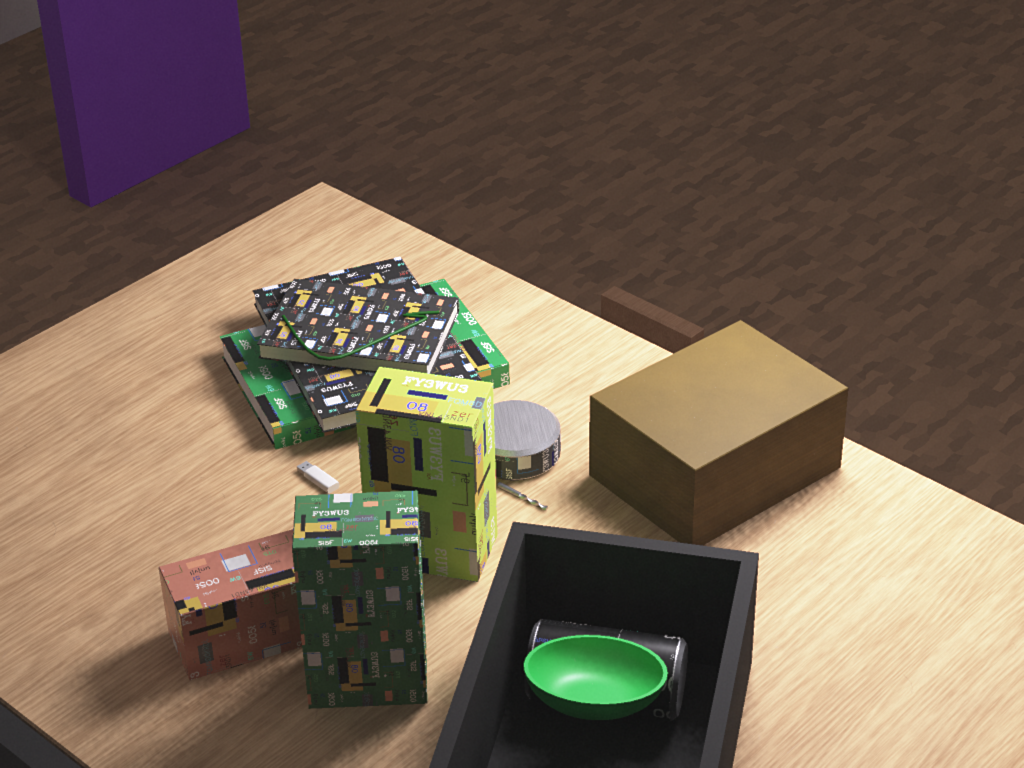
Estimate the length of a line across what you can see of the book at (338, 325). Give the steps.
Actual size ≈ 17.6 cm
Edges: (271, 318), (447, 338)
Apparent size = sqrt((447 - 271)^2 + (338 - 318)^2) = 177 px
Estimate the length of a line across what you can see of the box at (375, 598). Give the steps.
Actual size ≈ 9.7 cm
Edges: (298, 603), (423, 596)
Apparent size = sqrt((423 - 298)^2 + (603 - 596)^2) = 125 px
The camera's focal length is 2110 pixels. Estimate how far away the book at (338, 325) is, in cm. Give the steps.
Depth = focal length * actual size / apparent size = 2110 * 17.6 / 177 = 209.8 cm
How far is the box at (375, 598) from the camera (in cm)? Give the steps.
Depth = focal length * actual size / apparent size = 2110 * 9.7 / 125 = 163.7 cm
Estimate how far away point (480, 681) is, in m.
1.583
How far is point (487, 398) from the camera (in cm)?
176.9
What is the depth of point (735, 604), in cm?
162.6
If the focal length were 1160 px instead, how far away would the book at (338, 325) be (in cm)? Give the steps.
Depth = focal length * actual size / apparent size = 1160 * 17.6 / 177 = 115.3 cm
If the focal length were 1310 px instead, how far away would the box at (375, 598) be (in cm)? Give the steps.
Depth = focal length * actual size / apparent size = 1310 * 9.7 / 125 = 101.7 cm
